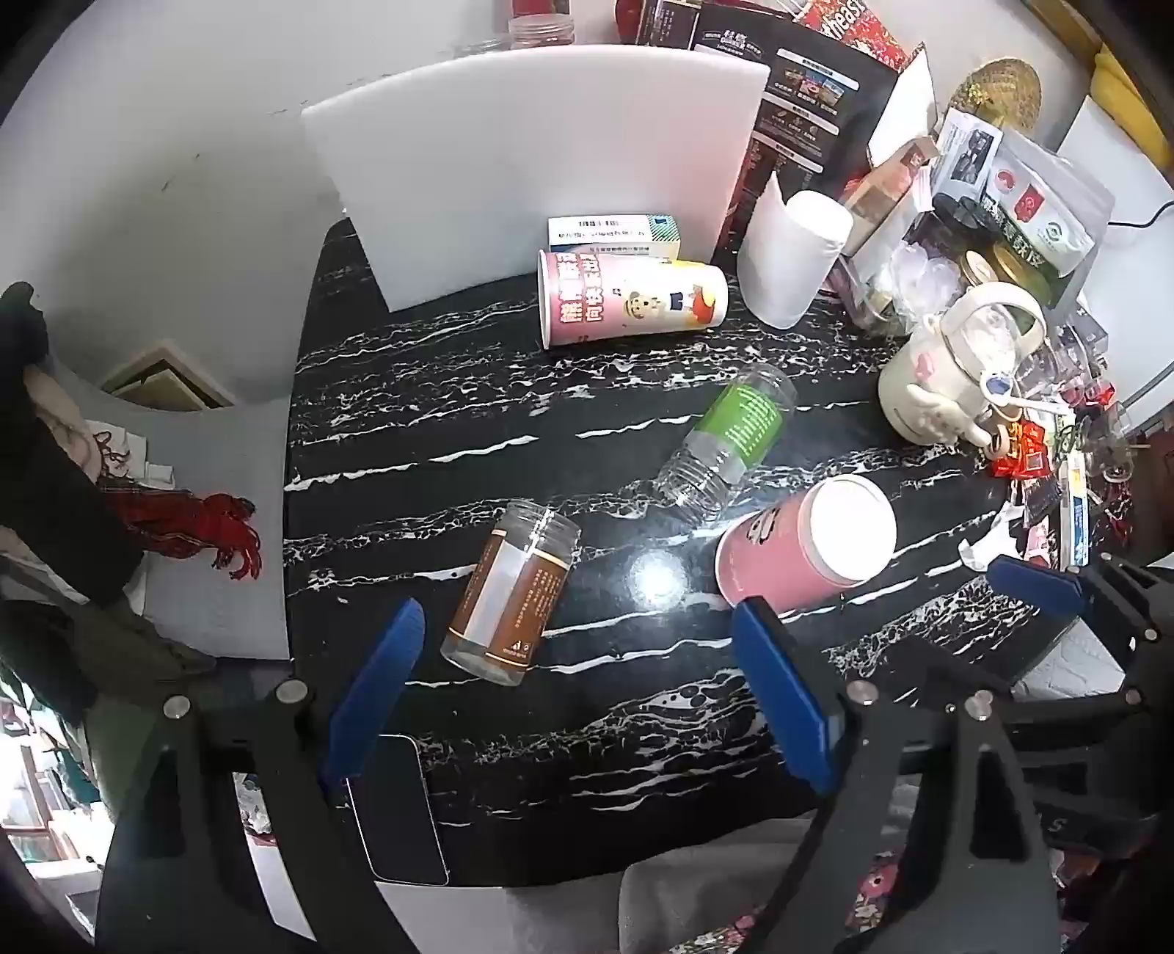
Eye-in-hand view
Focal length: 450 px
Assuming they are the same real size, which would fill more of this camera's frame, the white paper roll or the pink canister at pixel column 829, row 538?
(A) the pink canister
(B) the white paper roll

A

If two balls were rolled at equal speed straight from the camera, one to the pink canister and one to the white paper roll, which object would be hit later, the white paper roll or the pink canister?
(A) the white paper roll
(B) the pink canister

A

